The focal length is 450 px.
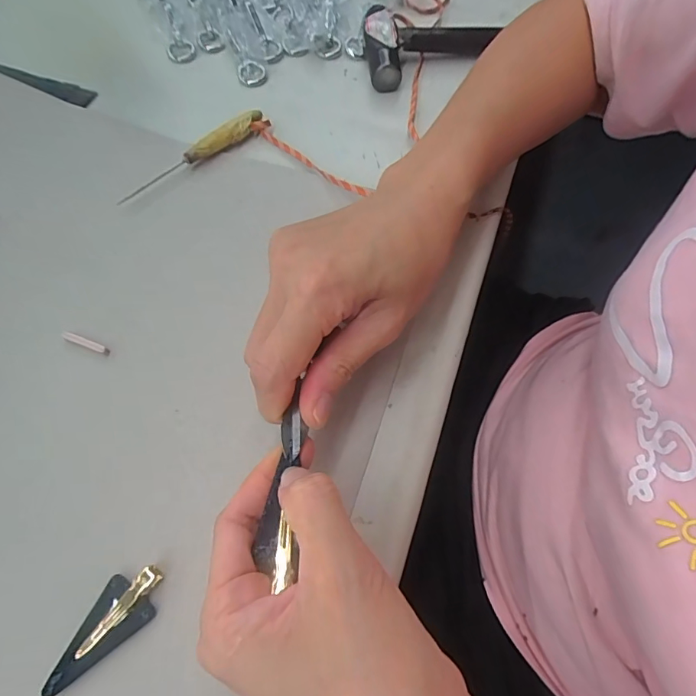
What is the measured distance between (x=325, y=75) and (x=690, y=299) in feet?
1.029

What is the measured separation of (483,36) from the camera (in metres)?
0.378

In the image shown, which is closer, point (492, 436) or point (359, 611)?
point (359, 611)

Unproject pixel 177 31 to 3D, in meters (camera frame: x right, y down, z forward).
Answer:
(-0.142, -0.262, 0.375)

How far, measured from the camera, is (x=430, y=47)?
37.1cm

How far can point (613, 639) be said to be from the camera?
272mm

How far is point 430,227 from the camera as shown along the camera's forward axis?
216mm

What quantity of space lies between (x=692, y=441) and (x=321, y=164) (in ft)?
0.899

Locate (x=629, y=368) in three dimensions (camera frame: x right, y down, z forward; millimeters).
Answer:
(143, 10, 231)

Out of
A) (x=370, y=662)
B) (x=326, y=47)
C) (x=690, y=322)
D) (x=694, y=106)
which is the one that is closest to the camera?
(x=370, y=662)

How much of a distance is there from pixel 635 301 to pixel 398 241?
0.412 feet

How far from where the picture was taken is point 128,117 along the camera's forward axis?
42.4 centimetres

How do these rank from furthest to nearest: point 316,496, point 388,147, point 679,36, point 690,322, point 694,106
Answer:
point 388,147
point 694,106
point 679,36
point 690,322
point 316,496

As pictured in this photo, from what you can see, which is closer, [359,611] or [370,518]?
[359,611]

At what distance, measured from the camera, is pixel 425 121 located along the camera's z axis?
353 millimetres

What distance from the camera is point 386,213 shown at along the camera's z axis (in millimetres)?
221

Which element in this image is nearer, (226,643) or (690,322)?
(226,643)

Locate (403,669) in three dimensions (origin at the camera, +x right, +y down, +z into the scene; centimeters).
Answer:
(1.7, 9.6, 13.5)

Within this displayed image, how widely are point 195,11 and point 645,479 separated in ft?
1.574

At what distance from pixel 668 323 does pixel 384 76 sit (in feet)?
0.888

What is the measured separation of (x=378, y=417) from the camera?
0.249 meters

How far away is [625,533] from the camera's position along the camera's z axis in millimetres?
210

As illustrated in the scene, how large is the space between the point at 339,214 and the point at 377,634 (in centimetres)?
18.1
